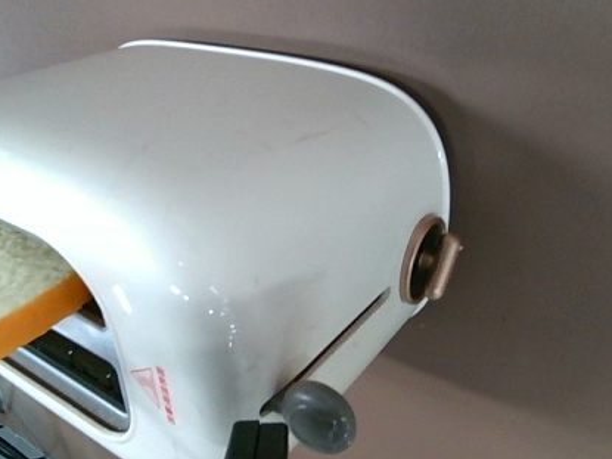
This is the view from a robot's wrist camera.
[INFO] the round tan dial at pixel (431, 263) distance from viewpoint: 23.9 cm.
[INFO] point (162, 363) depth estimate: 16.5 cm.
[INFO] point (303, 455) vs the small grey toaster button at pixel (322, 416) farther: Point (303, 455).
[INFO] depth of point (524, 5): 22.0 cm.
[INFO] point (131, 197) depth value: 16.2 cm.
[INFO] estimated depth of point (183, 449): 18.2 cm.
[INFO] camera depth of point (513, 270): 26.8 cm.
